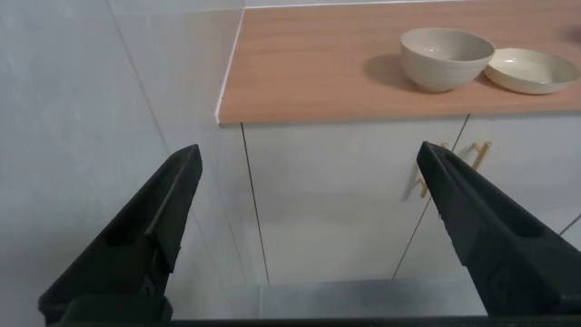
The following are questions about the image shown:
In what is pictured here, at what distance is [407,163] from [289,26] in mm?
478

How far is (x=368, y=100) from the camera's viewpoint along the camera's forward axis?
0.47m

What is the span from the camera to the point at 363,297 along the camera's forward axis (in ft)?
3.27

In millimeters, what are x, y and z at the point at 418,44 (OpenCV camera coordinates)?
(246, -231, 559)

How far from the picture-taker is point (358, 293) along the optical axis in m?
1.01

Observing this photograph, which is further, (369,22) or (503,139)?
(369,22)

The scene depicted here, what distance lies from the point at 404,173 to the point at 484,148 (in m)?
0.14

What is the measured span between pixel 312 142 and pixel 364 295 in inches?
28.65

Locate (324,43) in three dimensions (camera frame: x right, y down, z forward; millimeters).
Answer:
(82, -288, 688)

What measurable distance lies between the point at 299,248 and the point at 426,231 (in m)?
0.31

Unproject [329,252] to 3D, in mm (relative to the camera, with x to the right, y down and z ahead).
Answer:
(104, 219, 762)

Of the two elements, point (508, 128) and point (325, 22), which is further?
point (325, 22)

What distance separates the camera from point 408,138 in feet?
1.62

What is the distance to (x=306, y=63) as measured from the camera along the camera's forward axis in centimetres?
59.7

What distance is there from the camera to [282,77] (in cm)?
54.3

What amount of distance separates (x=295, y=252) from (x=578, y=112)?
615mm

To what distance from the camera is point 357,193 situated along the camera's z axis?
591 mm

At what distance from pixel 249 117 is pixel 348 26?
1.634 feet

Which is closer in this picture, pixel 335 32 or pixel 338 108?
pixel 338 108

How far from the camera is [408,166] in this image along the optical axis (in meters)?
0.54

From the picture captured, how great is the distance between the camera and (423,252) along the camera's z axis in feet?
2.53
